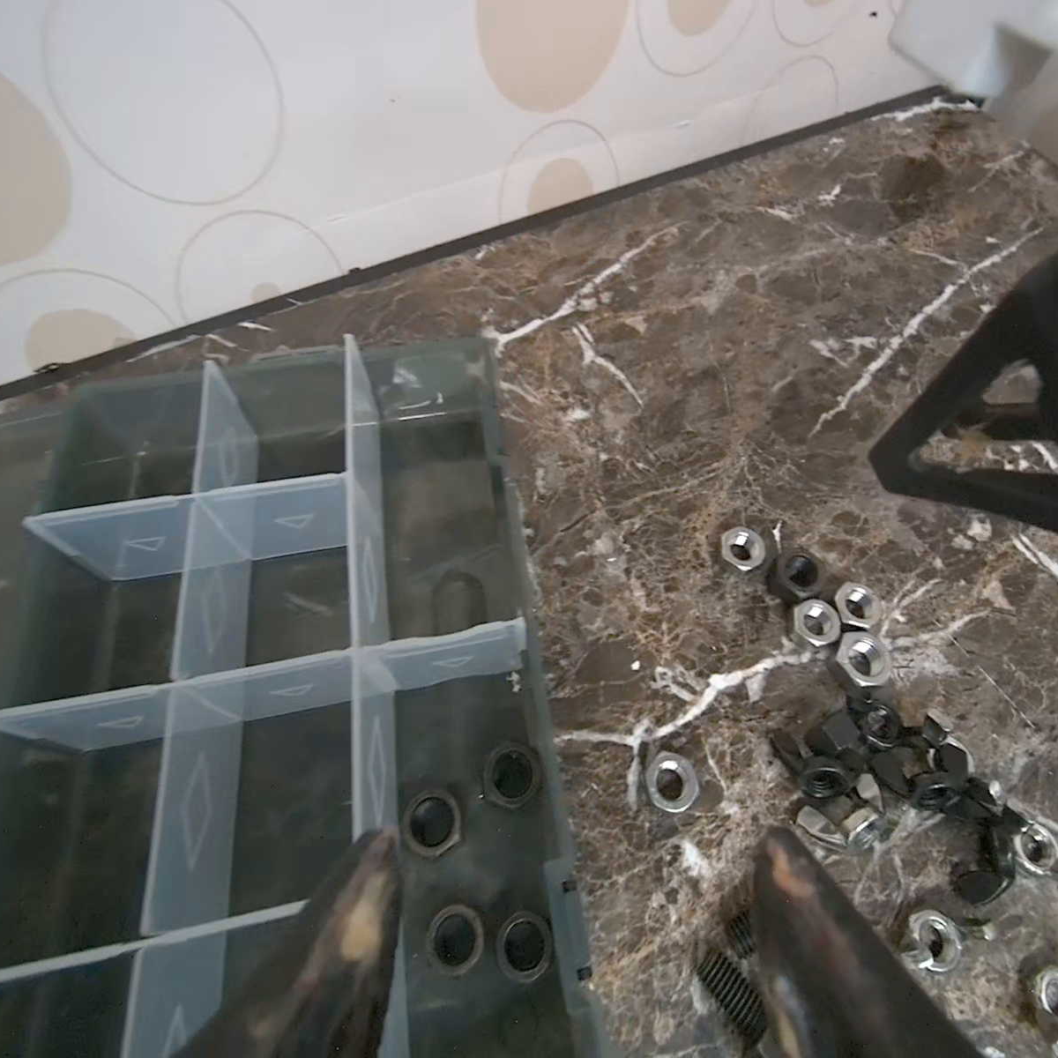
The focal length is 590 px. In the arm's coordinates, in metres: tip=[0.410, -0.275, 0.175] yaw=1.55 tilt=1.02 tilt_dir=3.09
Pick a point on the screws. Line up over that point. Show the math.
Screws: pixel (729, 980)
Going straight down, the gripper lands at: (561, 888)
Error right in the picture: about 0.064 m
Error up in the picture: about -0.027 m
Picture right, in the arm's axes = (cos(yaw), sin(yaw)) = (cos(1.55), sin(1.55)) = (0.021, 1.000)
Picture up, in the arm's axes = (-sin(yaw), cos(yaw)) = (-1.000, 0.021)
Move = error right * picture right + error up * picture up = 0.064 * (0.021, 1.000) + (-0.027) * (-1.000, 0.021) = (0.028, 0.063) m
New position = tip + move = (0.410, -0.275) + (0.028, 0.063) = (0.438, -0.212) m
Length of the move = sqrt(0.028^2 + 0.063^2) = 0.069 m
Lined up to begin with (within 0.02 m)? 0.069 >= 0.02, so no
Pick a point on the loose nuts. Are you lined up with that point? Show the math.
Loose nuts: pixel (815, 618)
Going straight down, the gripper lands at: (561, 888)
Error right in the picture: about 0.123 m
Error up in the picture: about 0.108 m
Picture right, in the arm's axes = (cos(yaw), sin(yaw)) = (cos(1.55), sin(1.55)) = (0.021, 1.000)
Picture up, in the arm's axes = (-sin(yaw), cos(yaw)) = (-1.000, 0.021)
Move = error right * picture right + error up * picture up = 0.123 * (0.021, 1.000) + 0.108 * (-1.000, 0.021) = (-0.105, 0.125) m
New position = tip + move = (0.410, -0.275) + (-0.105, 0.125) = (0.305, -0.150) m
Length of the move = sqrt((-0.105)^2 + 0.125^2) = 0.163 m
Lined up (within 0.02 m)? 0.163 >= 0.02, so no
